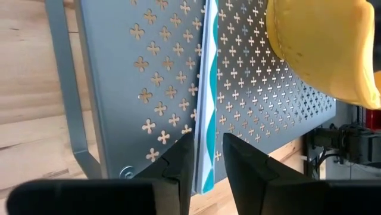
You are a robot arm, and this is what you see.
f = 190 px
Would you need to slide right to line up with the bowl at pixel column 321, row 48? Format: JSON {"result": true}
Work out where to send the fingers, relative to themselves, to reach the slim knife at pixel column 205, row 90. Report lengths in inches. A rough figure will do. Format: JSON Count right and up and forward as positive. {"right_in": 0, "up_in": 1, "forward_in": 1}
